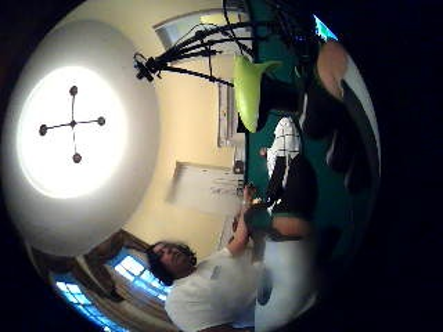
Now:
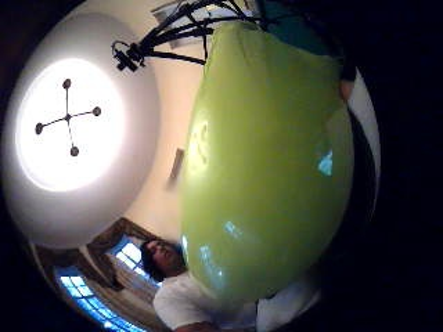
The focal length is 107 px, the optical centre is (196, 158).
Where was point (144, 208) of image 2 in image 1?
[144, 219]
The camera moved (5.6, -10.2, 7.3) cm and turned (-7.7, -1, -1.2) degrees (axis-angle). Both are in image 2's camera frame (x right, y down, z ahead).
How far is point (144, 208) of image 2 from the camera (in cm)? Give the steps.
Same point in image 1: (144, 219)
Lens distortion: too large to triangulate
Estimated depth ≈ 292.2 cm
